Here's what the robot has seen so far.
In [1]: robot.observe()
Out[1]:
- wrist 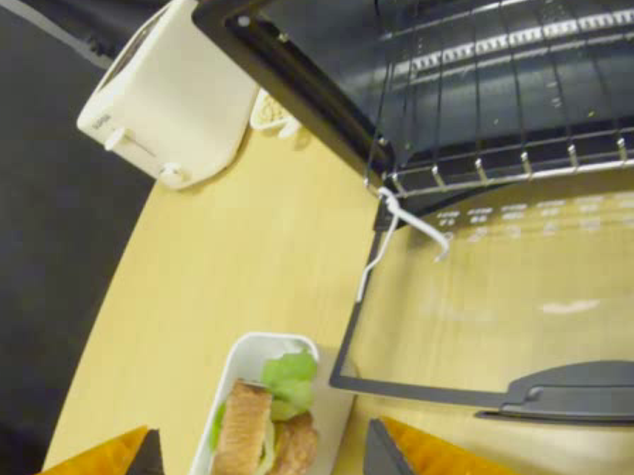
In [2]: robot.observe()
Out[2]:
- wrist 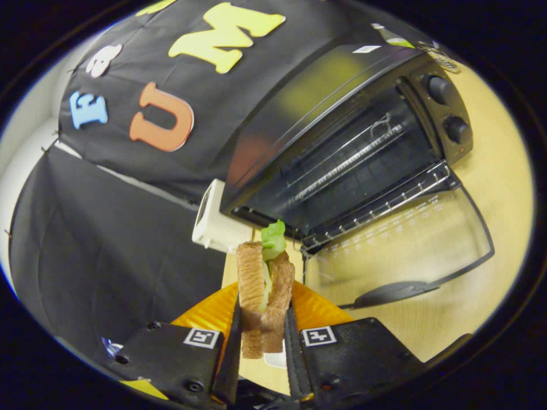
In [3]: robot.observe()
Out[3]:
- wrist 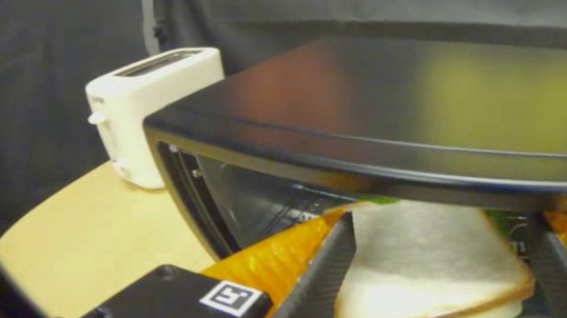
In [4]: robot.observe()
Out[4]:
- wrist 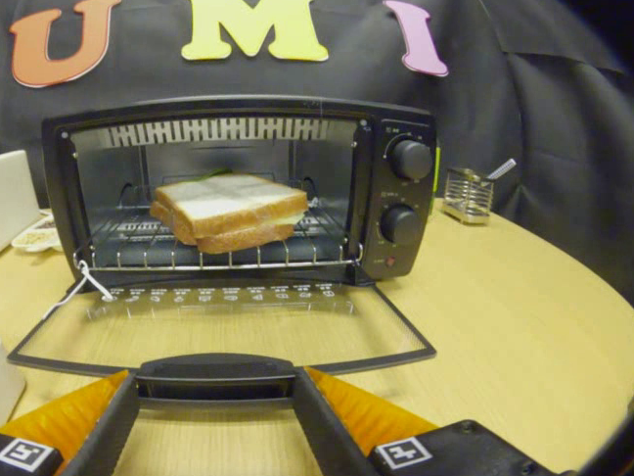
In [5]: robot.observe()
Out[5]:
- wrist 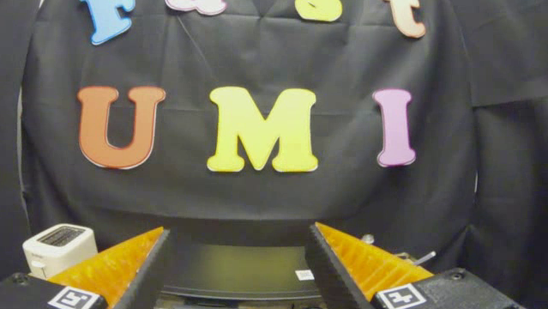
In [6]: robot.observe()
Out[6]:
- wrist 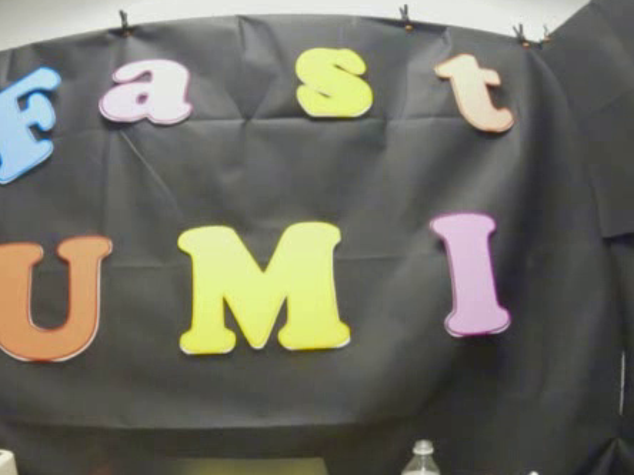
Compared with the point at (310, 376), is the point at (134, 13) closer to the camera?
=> No
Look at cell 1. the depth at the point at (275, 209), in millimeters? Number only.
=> 418
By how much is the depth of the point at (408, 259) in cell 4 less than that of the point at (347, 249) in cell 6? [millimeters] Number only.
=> 680
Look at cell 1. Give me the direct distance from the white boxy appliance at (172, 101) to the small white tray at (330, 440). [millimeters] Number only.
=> 369
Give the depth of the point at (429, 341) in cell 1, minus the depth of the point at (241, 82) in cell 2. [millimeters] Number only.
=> -198
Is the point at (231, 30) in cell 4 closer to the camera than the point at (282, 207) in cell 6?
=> Yes
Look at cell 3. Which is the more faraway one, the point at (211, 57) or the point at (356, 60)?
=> point at (211, 57)
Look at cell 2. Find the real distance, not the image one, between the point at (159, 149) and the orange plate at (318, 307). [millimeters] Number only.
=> 838
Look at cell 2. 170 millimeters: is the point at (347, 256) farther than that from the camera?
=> Yes
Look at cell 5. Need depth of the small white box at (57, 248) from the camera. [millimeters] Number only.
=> 449
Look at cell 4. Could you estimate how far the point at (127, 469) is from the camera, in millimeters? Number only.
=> 93
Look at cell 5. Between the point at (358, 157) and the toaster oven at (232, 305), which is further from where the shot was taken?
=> point at (358, 157)
